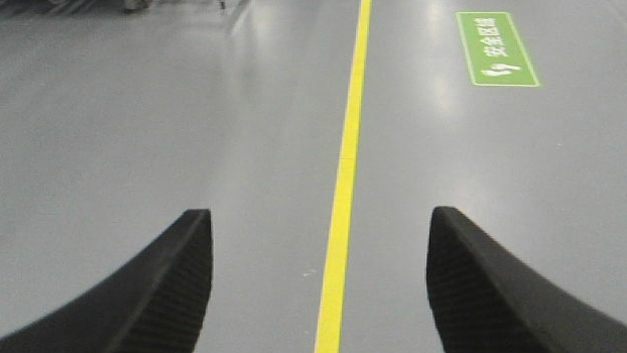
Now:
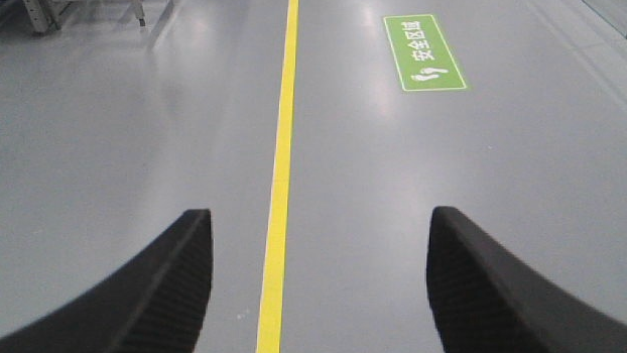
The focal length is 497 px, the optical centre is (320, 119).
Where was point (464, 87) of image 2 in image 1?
[536, 84]
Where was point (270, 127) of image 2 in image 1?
[339, 110]
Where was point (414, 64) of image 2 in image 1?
[486, 59]
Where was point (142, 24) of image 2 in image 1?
[223, 7]
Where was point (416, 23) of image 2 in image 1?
[490, 20]
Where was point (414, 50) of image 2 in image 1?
[487, 46]
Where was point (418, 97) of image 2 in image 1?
[488, 92]
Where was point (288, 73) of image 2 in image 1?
[359, 60]
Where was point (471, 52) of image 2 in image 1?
[545, 52]
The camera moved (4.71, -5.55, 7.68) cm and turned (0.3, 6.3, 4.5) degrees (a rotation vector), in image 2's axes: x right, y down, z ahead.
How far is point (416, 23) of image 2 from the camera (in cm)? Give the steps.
Match in image 1: (490, 20)
Lens distortion: small
Without the rotation = (490, 20) rotated by (-0.3, -6.3, -4.5) degrees = (423, 15)
Parallax in y = 15 - 23 = -8 px, too small to triangulate
Depth ≈ 263.7 cm
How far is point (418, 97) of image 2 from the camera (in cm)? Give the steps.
Match in image 1: (488, 92)
Lens distortion: small
Without the rotation = (488, 92) rotated by (-0.3, -6.3, -4.5) degrees = (427, 85)
Parallax in y = 85 - 97 = -12 px
Pixels from centre = 85 - 119 = -34 px
Depth = (focal length × move down - pixels from centre × move ahead) / parallax = (497 × (-5.55) - (-34) × 7.68) / (-12) = (-2758.35 - (-261.12)) / (-12) = -2497.23 / (-12) = 208.1 cm
